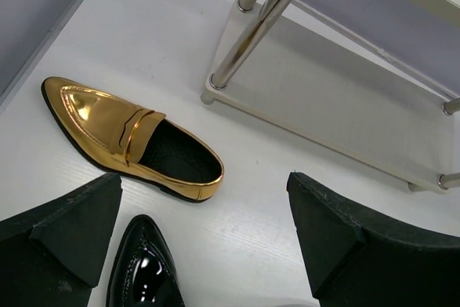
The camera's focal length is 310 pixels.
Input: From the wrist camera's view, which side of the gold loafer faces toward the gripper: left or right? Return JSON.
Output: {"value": "right"}
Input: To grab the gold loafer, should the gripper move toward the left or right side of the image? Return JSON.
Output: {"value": "left"}
